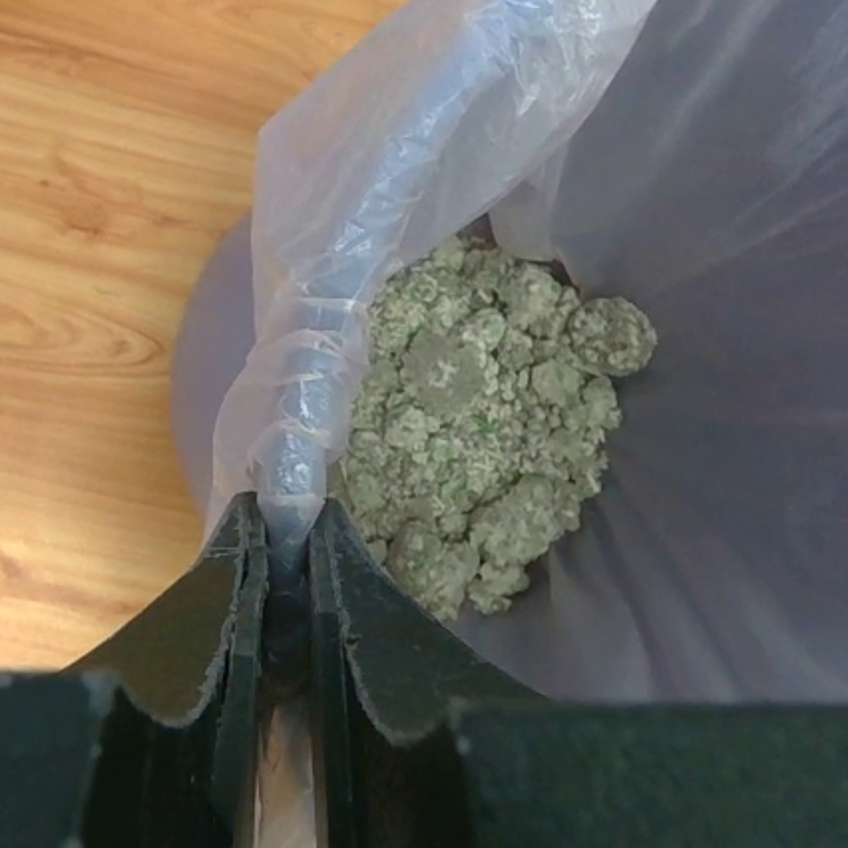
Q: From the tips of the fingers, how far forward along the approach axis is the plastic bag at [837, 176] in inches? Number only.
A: 6.6
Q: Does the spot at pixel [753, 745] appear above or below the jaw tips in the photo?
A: below
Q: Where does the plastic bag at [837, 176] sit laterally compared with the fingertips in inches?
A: right by 7.3
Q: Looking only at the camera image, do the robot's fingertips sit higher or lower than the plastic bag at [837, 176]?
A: lower
